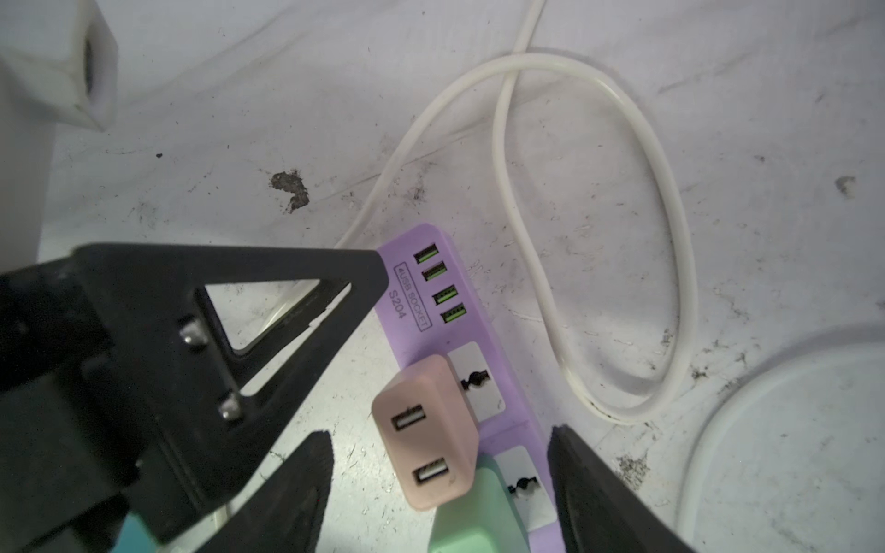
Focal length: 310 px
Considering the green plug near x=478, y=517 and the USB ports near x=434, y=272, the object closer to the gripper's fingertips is the green plug.
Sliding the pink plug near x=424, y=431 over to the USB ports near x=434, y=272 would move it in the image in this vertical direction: up.
